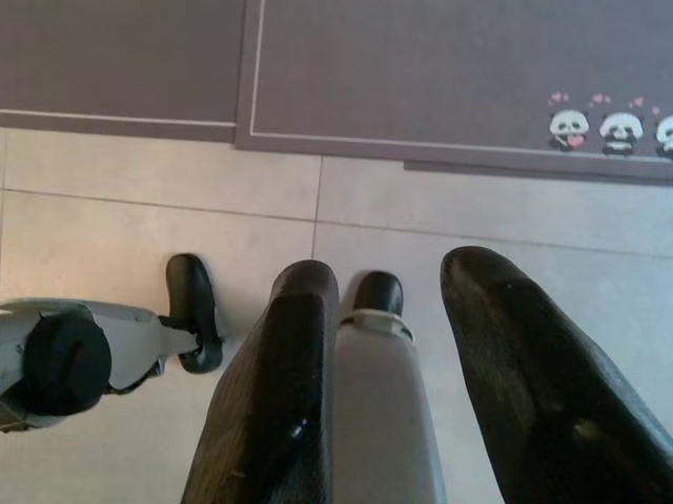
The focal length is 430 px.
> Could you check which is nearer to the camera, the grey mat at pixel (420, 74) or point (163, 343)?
Point (163, 343)
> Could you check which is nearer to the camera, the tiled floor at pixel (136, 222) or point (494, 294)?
Point (494, 294)
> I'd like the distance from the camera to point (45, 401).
Approximately 0.323m
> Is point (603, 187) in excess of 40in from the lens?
Nope
